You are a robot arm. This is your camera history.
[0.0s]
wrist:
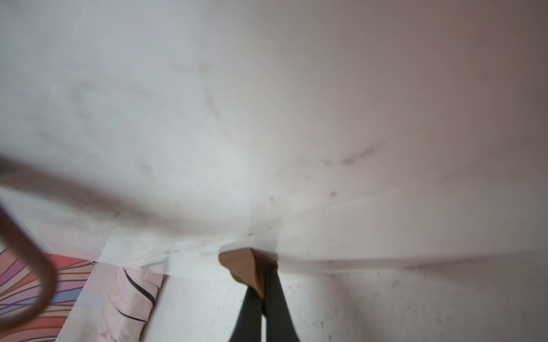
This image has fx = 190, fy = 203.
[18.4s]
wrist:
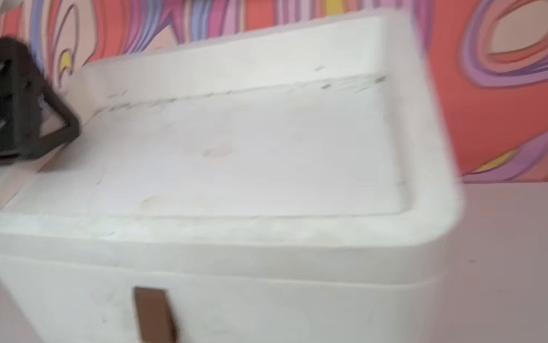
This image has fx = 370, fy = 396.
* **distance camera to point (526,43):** 55.5 cm
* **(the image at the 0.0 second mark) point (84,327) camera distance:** 34.7 cm
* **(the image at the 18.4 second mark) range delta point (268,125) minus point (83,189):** 3.7 cm
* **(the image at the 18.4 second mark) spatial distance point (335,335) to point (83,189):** 17.3 cm
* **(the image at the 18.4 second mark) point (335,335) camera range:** 18.6 cm
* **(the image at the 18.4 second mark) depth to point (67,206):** 21.2 cm
